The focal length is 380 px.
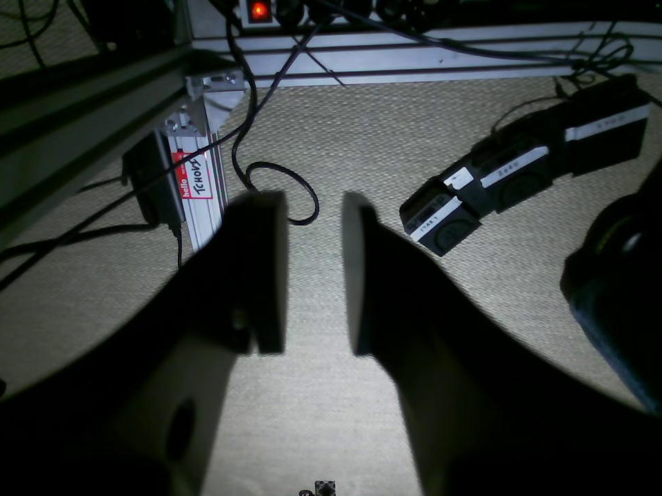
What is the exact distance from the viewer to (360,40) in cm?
37.1

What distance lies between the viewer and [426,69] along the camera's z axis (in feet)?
1.276

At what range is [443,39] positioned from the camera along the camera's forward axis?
1.216 ft

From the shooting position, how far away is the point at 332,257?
2.968 ft

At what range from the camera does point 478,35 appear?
37.0 centimetres

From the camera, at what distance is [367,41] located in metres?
0.372
